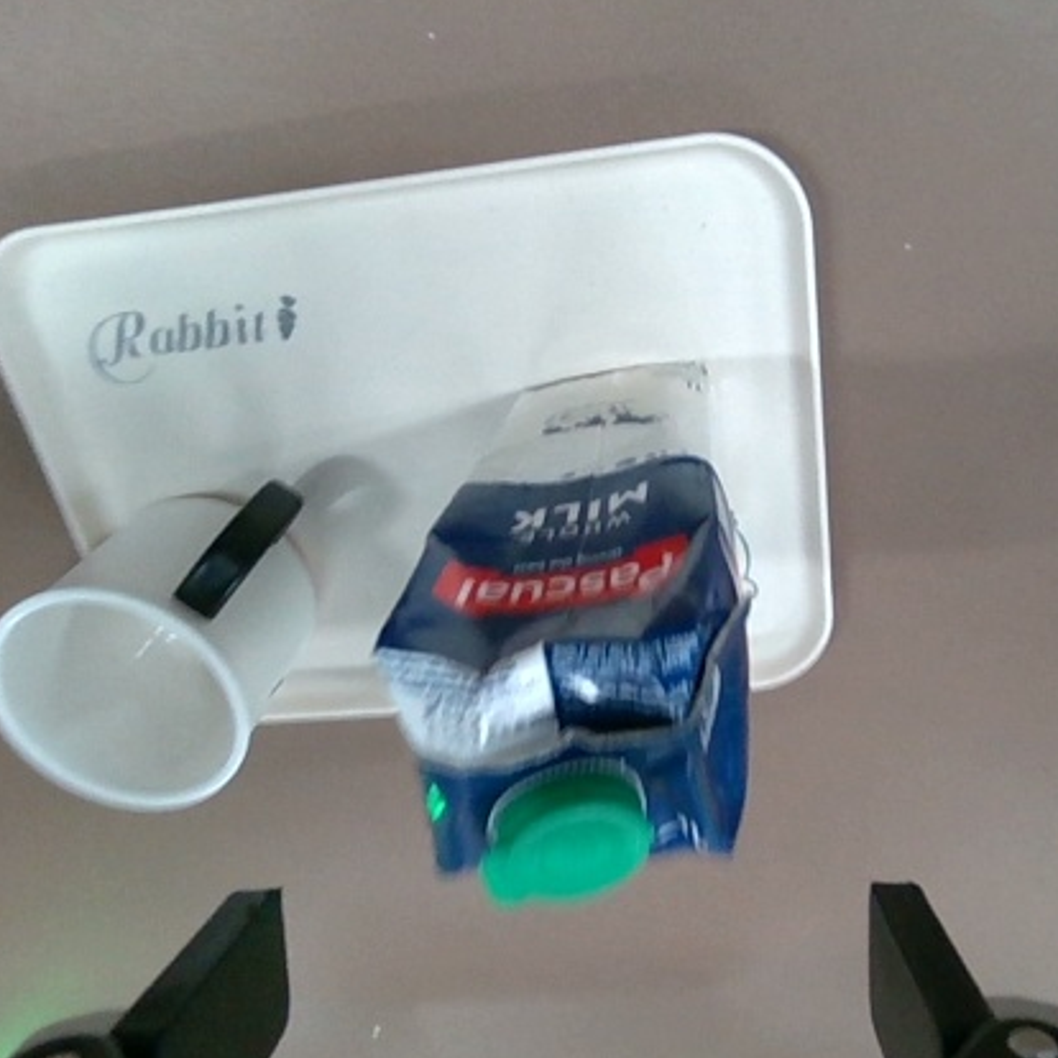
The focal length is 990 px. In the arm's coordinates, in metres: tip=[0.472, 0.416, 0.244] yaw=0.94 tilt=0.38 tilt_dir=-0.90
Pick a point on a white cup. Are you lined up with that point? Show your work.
White cup: pixel (134, 675)
Going straight down, the gripper lands at: (598, 787)
Gap right in the picture: about -0.210 m
Gap up in the picture: about -0.098 m (measured parallel to the ground, though from here the point appears above the landing spot)
Picture right, in the arm's axes = (cos(yaw), sin(yaw)) = (cos(0.94), sin(0.94)) = (0.590, 0.808)
Picture up, in the arm's axes = (-sin(yaw), cos(yaw)) = (-0.808, 0.590)
Move = gap right * picture right + gap up * picture up = -0.210 * (0.590, 0.808) + (-0.098) * (-0.808, 0.590) = (-0.045, -0.227) m
Goal = tip + move = (0.472, 0.416) + (-0.045, -0.227) = (0.427, 0.189) m
Distance to move = sqrt((-0.045)^2 + (-0.227)^2) = 0.231 m
Lined up (within 0.02 m)? 0.231 >= 0.02, so no
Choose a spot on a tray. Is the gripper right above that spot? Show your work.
Tray: pixel (208, 346)
Going straight down, the gripper lands at: (598, 787)
Gap right in the picture: about -0.176 m
Gap up in the picture: about 0.024 m
Picture right, in the arm's axes = (cos(yaw), sin(yaw)) = (cos(0.94), sin(0.94)) = (0.590, 0.808)
Picture up, in the arm's axes = (-sin(yaw), cos(yaw)) = (-0.808, 0.590)
Move = gap right * picture right + gap up * picture up = -0.176 * (0.590, 0.808) + 0.024 * (-0.808, 0.590) = (-0.123, -0.128) m
Goal = tip + move = (0.472, 0.416) + (-0.123, -0.128) = (0.349, 0.288) m
Distance to move = sqrt((-0.123)^2 + (-0.128)^2) = 0.178 m
Lined up (within 0.02 m)? 0.178 >= 0.02, so no
